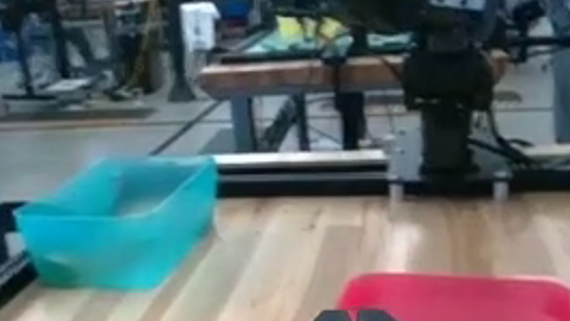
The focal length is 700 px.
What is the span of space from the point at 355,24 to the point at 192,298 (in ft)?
0.83

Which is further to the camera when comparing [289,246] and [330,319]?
[289,246]

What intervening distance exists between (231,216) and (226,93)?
116.4 cm

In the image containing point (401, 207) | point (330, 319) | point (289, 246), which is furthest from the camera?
point (401, 207)

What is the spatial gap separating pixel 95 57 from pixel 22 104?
0.81 m

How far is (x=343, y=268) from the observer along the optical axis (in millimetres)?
586

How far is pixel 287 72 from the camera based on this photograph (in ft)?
6.03

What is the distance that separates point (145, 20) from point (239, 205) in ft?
15.54

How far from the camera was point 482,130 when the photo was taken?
79.3 cm

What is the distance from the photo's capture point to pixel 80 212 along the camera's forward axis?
687 millimetres

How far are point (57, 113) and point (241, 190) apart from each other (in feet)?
16.69

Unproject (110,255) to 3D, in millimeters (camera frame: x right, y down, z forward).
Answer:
(-143, 78, 569)

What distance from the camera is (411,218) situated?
685 mm

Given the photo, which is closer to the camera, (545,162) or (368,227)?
(368,227)

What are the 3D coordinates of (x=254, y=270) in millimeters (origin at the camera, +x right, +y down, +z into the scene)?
(-26, 96, 600)

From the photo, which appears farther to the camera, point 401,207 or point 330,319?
point 401,207

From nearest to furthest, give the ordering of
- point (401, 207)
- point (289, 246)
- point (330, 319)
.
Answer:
point (330, 319)
point (289, 246)
point (401, 207)

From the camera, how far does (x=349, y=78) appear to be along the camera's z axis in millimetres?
1796

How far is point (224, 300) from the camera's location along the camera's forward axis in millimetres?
549

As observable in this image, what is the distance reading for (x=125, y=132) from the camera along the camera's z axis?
4.95 meters

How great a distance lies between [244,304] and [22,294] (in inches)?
7.78

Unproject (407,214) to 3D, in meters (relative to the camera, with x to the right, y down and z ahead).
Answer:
(0.123, 0.055, 0.699)

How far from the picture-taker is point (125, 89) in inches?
219.86
